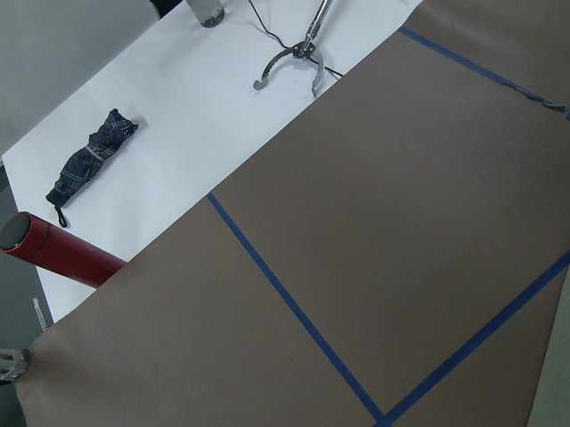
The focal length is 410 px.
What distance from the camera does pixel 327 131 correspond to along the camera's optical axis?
0.618 metres

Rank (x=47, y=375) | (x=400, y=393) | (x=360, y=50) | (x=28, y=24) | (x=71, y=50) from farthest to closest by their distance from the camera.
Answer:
(x=71, y=50) > (x=28, y=24) > (x=360, y=50) > (x=47, y=375) > (x=400, y=393)

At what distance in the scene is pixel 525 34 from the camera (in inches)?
22.41

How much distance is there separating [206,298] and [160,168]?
15.52 inches

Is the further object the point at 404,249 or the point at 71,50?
the point at 71,50

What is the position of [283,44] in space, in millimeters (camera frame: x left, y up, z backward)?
(4, 369, -893)

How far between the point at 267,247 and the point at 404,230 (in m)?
0.182

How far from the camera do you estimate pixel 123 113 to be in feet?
3.254

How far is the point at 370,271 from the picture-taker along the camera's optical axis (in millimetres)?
500

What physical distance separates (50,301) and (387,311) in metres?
0.653

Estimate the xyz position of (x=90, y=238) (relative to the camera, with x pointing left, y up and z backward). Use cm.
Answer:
(39.7, -4.7, -84.4)

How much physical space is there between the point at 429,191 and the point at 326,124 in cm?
19.2

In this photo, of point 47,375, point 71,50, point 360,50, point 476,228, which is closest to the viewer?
point 476,228

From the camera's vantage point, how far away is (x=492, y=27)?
1.948 feet

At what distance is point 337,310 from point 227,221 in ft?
0.707

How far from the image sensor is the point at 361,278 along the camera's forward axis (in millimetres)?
501

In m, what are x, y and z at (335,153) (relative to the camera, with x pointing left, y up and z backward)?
(-0.071, 0.090, -0.595)

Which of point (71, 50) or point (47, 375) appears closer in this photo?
point (47, 375)

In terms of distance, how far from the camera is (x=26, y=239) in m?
0.568

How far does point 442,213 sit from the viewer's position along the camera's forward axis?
1.639 ft

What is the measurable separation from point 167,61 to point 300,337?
805 mm

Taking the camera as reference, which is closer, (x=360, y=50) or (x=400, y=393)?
(x=400, y=393)

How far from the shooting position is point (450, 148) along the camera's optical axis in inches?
21.04
